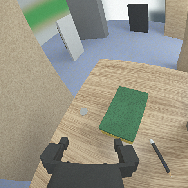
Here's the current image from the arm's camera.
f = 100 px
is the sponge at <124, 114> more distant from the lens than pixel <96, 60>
no
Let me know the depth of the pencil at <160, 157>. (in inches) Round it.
5
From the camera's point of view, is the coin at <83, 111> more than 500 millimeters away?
no
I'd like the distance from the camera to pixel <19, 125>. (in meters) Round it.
0.45
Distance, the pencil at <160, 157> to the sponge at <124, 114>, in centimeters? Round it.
11
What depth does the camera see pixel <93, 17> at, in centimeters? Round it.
210
